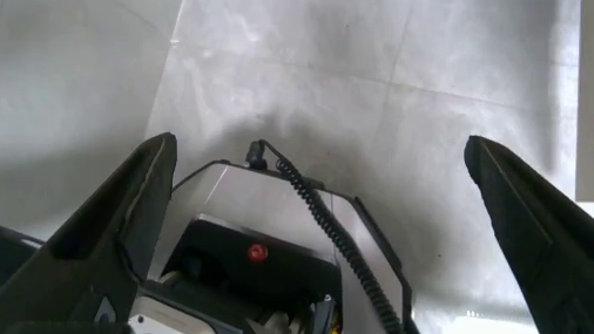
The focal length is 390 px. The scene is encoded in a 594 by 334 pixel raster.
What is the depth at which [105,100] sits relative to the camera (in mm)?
827

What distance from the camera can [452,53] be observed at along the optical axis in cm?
72.0

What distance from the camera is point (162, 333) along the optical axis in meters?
0.39

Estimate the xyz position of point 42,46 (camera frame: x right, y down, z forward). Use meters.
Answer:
(-0.460, -0.219, 0.681)

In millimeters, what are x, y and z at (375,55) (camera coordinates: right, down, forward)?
(158, -226, 770)

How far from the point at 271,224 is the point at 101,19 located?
575 mm

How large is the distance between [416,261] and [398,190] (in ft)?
0.45

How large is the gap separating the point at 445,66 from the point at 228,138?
47.9 cm

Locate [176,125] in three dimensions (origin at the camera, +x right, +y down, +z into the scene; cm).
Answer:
(-28.8, -9.9, 91.3)

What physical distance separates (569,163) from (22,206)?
0.99 m

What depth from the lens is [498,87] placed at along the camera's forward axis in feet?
2.27

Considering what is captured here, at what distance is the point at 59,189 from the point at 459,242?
792mm

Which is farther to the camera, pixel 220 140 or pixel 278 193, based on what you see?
pixel 220 140

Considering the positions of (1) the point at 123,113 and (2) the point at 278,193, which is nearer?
(2) the point at 278,193

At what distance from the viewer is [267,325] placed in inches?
17.75

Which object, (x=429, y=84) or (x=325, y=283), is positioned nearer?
(x=325, y=283)

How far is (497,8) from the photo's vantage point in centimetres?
69.5

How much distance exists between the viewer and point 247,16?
86.9 cm

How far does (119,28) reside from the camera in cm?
80.8

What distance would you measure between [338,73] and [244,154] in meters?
0.27

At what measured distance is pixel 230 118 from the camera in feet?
2.85
